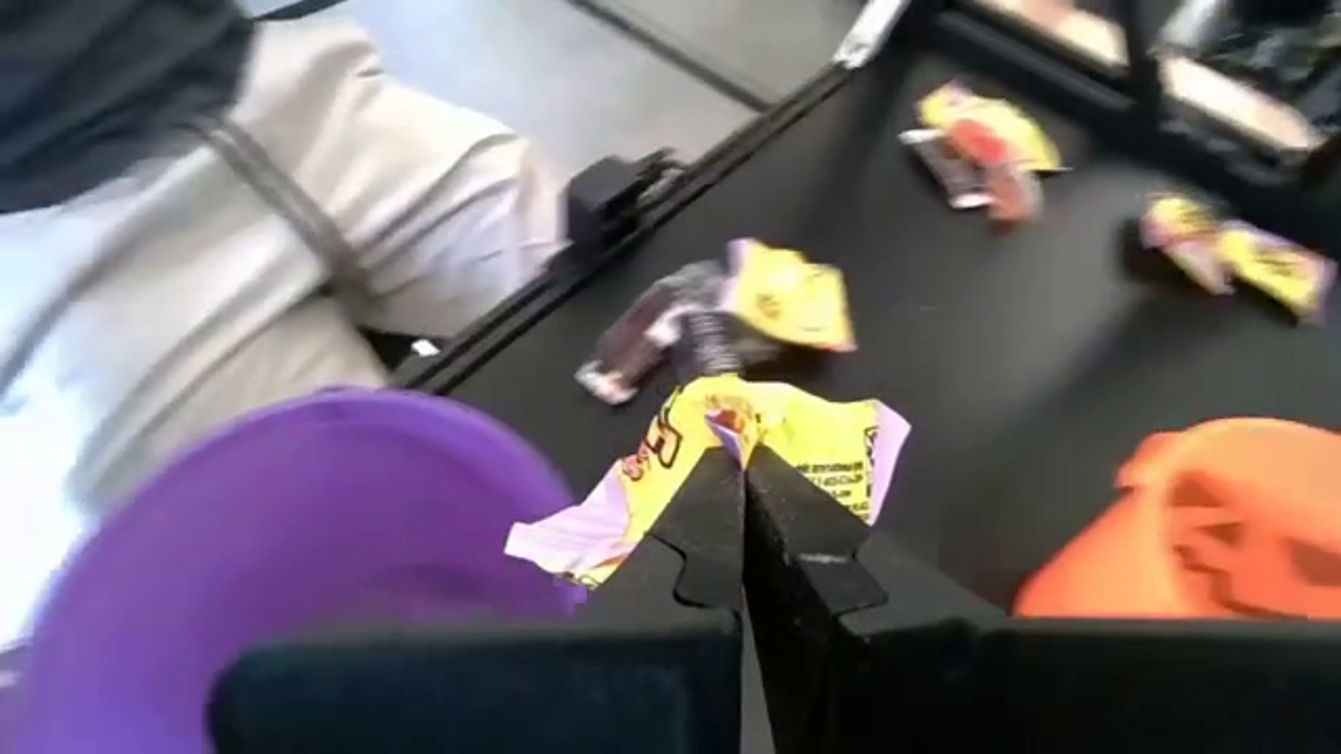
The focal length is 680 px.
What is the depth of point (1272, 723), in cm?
3.6
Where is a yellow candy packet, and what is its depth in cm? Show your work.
Position in the image: (784, 296)
Edge pixels: (729, 280), (847, 311)
Apparent size = sqrt((847 - 729)**2 + (311 - 280)**2) = 122 px
Physical size ~ 7.3 cm
Depth = focal length * physical size / apparent size = 680 * 7.3 / 122 = 40.7 cm
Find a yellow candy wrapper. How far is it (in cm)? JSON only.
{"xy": [834, 438], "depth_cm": 12.6}
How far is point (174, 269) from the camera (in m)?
0.480
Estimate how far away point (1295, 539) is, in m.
0.293
